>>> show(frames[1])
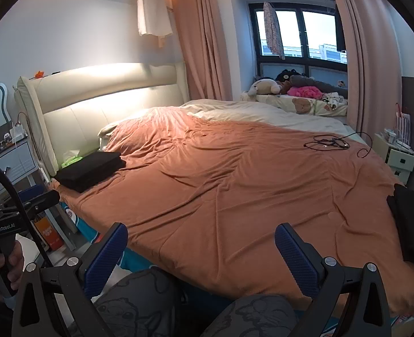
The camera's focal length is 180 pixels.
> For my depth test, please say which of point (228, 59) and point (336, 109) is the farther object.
point (228, 59)
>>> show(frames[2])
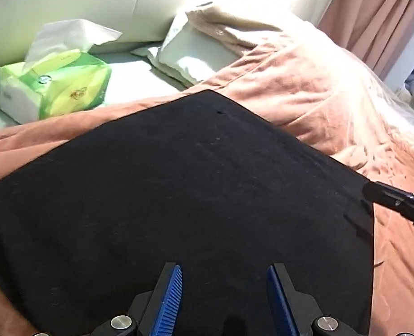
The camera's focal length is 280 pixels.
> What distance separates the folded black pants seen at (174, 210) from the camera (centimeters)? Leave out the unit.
17
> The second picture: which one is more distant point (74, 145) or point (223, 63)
point (223, 63)
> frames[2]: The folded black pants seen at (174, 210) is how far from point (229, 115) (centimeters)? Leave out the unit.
15
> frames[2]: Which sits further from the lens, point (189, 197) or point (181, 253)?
point (189, 197)
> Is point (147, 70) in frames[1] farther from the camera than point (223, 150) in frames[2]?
yes
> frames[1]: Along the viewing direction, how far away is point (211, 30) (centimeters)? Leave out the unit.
145
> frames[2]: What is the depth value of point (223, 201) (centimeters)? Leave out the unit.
19
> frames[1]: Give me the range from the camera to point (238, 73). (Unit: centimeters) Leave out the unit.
168
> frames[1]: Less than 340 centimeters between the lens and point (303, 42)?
yes
